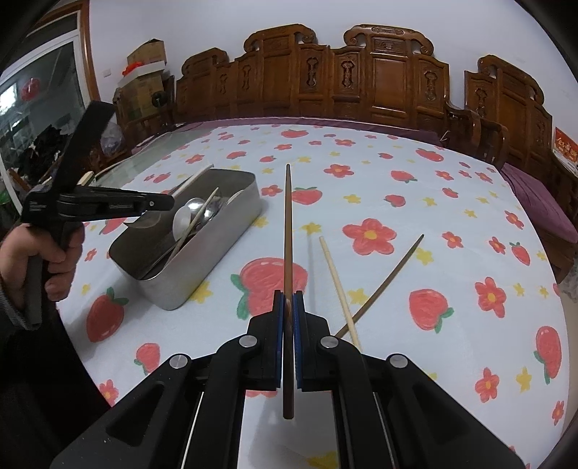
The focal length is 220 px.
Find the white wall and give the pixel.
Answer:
[216,21]

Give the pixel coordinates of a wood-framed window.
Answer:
[39,97]

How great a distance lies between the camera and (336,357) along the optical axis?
7.0 cm

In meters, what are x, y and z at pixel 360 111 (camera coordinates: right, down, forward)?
(0.413, -0.747, 1.053)

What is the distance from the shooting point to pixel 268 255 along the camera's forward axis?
0.851 ft

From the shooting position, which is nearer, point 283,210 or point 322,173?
point 283,210

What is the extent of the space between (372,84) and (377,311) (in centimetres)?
127.3

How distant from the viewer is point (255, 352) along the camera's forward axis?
2.97 inches

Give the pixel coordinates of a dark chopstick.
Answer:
(288, 216)

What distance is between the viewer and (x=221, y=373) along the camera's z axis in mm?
61

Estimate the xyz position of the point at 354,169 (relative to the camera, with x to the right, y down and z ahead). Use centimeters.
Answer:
(12.8, -14.1, 39.7)

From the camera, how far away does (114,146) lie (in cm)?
131.3

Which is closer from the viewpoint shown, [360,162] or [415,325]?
[415,325]

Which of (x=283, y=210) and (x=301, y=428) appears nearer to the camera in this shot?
(x=301, y=428)

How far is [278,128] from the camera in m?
0.66

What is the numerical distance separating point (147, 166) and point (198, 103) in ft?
4.27

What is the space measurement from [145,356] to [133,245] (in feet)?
0.50

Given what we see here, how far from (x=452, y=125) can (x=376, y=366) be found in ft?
3.62

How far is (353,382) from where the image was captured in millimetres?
57

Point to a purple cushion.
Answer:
(538, 194)

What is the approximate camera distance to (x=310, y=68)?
1.04m
